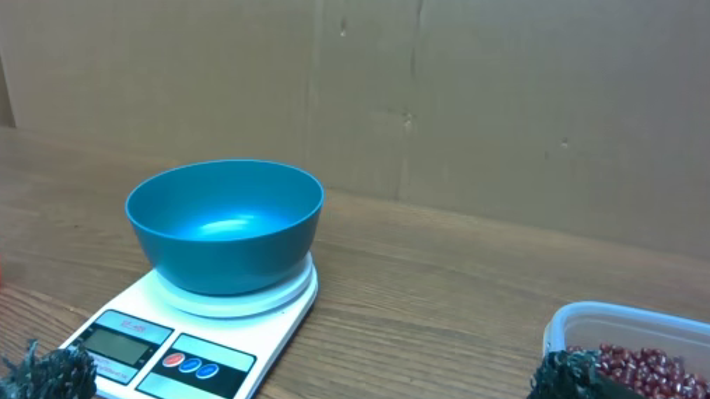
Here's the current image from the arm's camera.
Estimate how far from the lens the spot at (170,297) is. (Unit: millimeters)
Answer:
358 millimeters.
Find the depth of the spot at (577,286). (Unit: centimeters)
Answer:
The depth is 48.6 centimeters.
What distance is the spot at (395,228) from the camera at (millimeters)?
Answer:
Looks like 579 millimeters.
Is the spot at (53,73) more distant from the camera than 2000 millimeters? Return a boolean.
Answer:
False
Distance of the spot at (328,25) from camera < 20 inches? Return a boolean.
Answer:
False
